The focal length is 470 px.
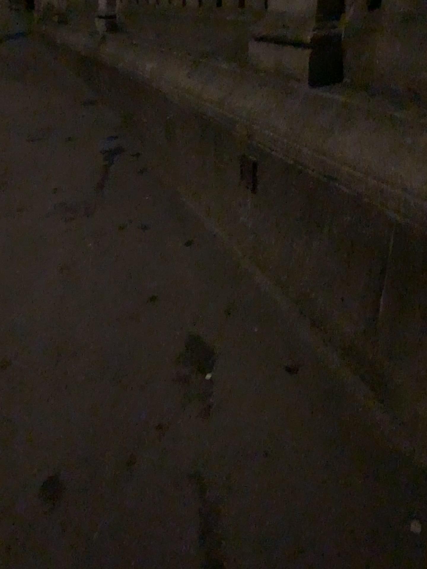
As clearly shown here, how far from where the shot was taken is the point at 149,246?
94.4 inches

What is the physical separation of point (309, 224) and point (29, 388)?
44.0 inches

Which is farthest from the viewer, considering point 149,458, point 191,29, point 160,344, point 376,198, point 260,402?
point 191,29

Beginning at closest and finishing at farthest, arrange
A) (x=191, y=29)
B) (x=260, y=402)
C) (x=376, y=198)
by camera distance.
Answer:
1. (x=376, y=198)
2. (x=260, y=402)
3. (x=191, y=29)

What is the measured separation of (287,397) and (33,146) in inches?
125

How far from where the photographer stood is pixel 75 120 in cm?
431

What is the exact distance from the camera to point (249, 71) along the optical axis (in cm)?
185

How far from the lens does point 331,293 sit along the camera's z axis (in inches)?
59.9

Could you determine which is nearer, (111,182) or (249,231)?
(249,231)

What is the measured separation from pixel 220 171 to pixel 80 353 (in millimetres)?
1015

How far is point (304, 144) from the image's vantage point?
1.46 metres

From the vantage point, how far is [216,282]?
2115 millimetres

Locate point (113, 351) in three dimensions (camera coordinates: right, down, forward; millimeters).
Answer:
(-376, 277, 1788)

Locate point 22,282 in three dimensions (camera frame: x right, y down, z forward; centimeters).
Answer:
(-90, 2, 222)

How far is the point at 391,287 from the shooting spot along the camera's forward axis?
4.13 ft

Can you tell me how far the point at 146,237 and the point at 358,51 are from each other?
140 centimetres

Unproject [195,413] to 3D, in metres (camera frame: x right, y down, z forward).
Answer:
(-0.05, 0.44, 1.53)

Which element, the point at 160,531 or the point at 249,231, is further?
the point at 249,231

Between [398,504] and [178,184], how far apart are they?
6.57 feet

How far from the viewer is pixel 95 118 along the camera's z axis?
427cm

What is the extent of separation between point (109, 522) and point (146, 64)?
101 inches

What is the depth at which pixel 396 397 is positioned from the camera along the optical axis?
1370mm
